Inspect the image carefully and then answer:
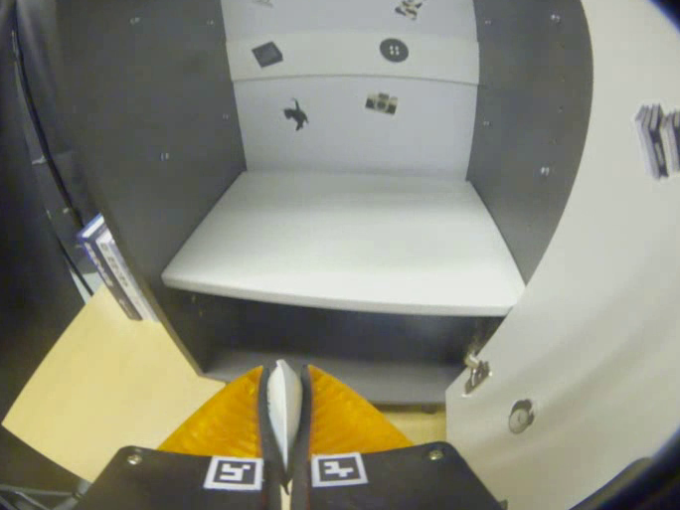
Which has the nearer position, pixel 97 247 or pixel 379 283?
pixel 379 283

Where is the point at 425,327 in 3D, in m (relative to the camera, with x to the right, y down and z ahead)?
(0.129, 0.122, 0.460)

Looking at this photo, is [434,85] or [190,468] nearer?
[190,468]

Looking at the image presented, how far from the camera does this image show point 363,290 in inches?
10.74

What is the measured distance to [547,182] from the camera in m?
0.231

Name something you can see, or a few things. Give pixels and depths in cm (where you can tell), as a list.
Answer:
- light wooden tabletop (104, 387): 43.9 cm
- bare white shelf (338, 248): 32.0 cm
- cabinet (140, 133): 22.5 cm
- metal hinge (475, 371)

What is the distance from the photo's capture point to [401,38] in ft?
1.098

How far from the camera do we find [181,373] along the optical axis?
1.616ft

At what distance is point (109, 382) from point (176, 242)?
0.412 m

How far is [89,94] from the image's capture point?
15.4 cm

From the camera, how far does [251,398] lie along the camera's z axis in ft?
0.348

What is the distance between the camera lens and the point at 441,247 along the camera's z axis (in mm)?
323

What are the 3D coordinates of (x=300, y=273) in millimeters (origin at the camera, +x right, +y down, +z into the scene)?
(-35, 19, 287)

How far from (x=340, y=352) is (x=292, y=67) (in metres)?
0.452

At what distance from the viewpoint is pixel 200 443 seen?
73 millimetres

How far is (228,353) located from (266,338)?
2.38 inches

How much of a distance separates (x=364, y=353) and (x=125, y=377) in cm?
43.7

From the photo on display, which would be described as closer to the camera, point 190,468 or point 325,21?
point 190,468
